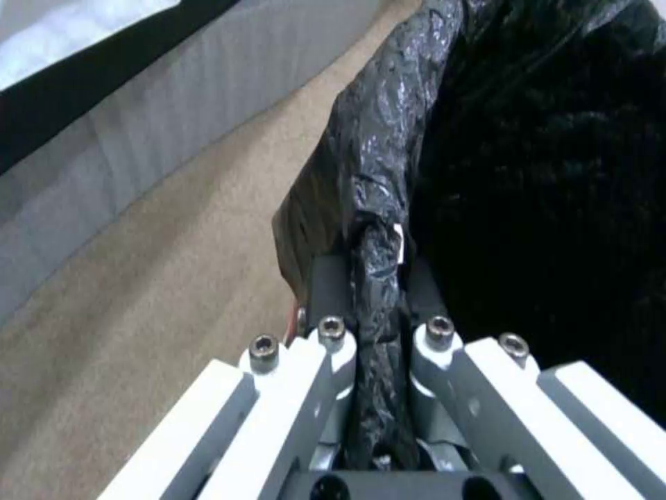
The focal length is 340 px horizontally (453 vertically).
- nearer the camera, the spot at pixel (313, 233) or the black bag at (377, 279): black bag at (377, 279)
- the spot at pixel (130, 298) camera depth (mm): 452
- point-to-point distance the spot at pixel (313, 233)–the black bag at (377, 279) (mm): 57
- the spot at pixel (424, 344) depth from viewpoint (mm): 88
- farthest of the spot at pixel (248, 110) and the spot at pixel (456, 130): spot at pixel (248, 110)
